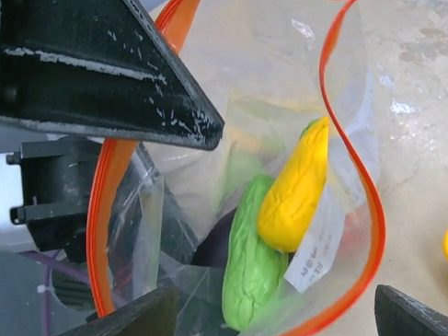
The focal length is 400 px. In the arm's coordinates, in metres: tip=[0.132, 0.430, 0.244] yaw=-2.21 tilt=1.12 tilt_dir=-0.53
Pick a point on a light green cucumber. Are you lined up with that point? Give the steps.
Light green cucumber: pixel (250, 264)
Going straight down, the gripper lands at: (332, 326)
Offset right in the image ≈ -0.041 m
Offset up in the image ≈ 0.035 m
Image right, in the arm's axes = (cos(yaw), sin(yaw)) = (cos(-2.21), sin(-2.21)) = (-0.597, -0.803)
Image up, in the arm's axes = (-sin(yaw), cos(yaw)) = (0.803, -0.597)
Move = offset right × image right + offset up × image up = -0.041 × (-0.597, -0.803) + 0.035 × (0.803, -0.597) = (0.053, 0.012) m
New position = tip + move = (0.132, 0.430) + (0.053, 0.012) = (0.185, 0.442) m
Length of the move = √(0.053² + 0.012²) = 0.054 m
Lined up (within 0.02 m)? 0.054 ≥ 0.02, so no
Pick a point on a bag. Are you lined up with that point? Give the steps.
Bag: pixel (268, 89)
Going straight down, the gripper lands at: (332, 326)
Offset right in the image ≈ -0.056 m
Offset up in the image ≈ 0.254 m
Image right, in the arm's axes = (cos(yaw), sin(yaw)) = (cos(-2.21), sin(-2.21)) = (-0.597, -0.803)
Image up, in the arm's axes = (-sin(yaw), cos(yaw)) = (0.803, -0.597)
Move = offset right × image right + offset up × image up = -0.056 × (-0.597, -0.803) + 0.254 × (0.803, -0.597) = (0.237, -0.107) m
New position = tip + move = (0.132, 0.430) + (0.237, -0.107) = (0.369, 0.323) m
Length of the move = √(0.237² + (-0.107)²) = 0.260 m
Lined up (within 0.02 m)? 0.260 ≥ 0.02, so no
